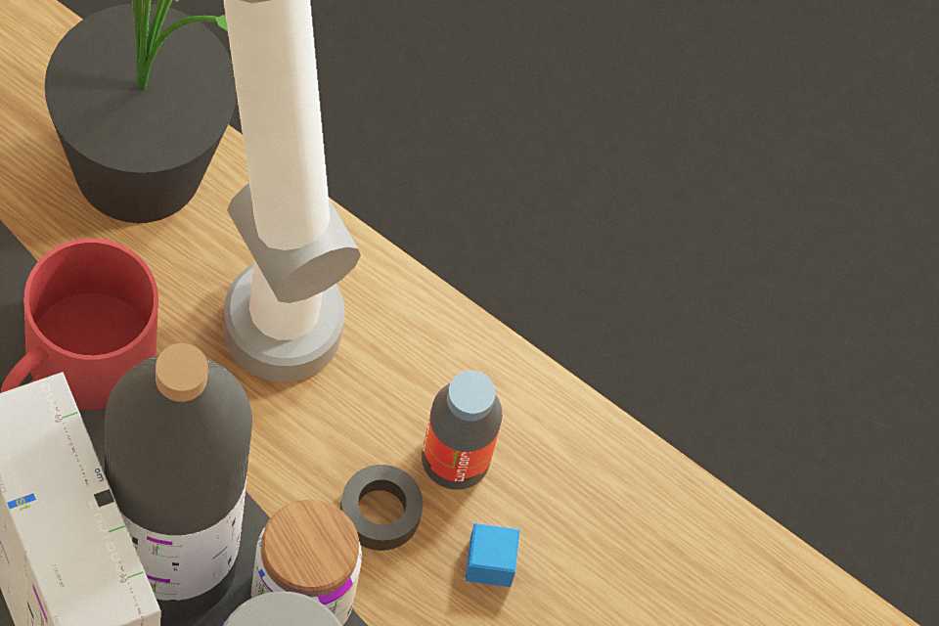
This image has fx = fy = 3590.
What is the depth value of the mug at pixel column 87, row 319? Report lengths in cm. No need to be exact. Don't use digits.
Two hundred forty-two centimetres.
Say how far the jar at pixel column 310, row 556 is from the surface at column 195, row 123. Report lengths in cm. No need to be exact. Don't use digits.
Thirty-one centimetres.
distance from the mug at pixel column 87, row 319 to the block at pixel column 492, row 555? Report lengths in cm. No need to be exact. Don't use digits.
Thirty-two centimetres.
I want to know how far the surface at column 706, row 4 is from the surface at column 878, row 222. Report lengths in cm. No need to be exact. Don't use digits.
Twenty-eight centimetres.
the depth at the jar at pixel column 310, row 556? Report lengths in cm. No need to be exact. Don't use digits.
Two hundred twenty-six centimetres.
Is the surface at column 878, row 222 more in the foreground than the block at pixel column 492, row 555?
No.
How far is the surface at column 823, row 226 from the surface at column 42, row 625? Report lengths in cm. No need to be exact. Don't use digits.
One hundred forty-three centimetres.
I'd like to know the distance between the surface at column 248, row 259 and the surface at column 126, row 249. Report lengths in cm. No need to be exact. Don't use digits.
Twelve centimetres.
